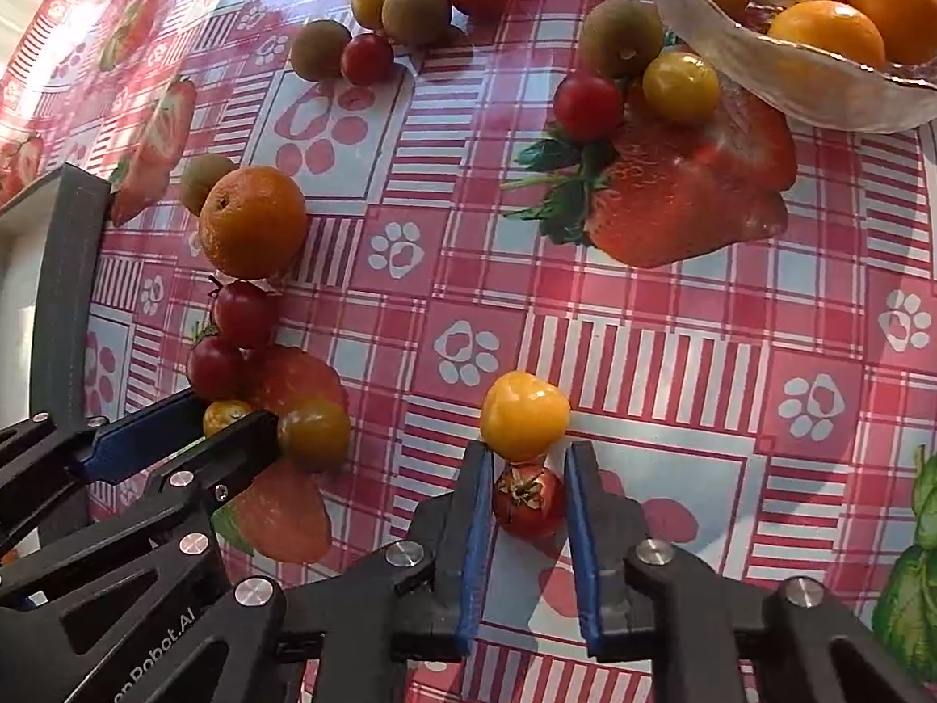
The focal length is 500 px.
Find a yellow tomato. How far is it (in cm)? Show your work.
Location: (527, 414)
Edge pixels: (504, 456), (542, 380)
Apparent size = √((542 - 504)² + (456 - 380)²) = 85 px
Real size ≈ 2.1 cm
Distance = focal length · real size / apparent size = 500 · 2.1 / 85 = 12.4 cm
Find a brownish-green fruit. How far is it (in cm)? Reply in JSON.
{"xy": [620, 39], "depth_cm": 12.4}
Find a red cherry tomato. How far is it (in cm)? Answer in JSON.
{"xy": [589, 104], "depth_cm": 12.6}
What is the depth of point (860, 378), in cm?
11.6
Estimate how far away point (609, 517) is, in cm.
9.2
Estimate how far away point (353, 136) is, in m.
0.16
